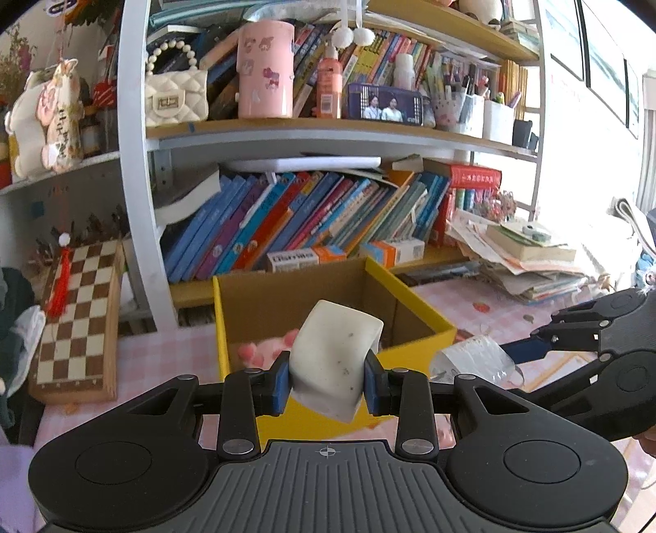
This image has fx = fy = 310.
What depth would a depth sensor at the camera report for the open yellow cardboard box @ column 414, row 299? about 0.369 metres
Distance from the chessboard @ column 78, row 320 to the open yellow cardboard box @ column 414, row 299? about 0.476 metres
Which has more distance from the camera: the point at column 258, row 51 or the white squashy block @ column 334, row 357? the point at column 258, row 51
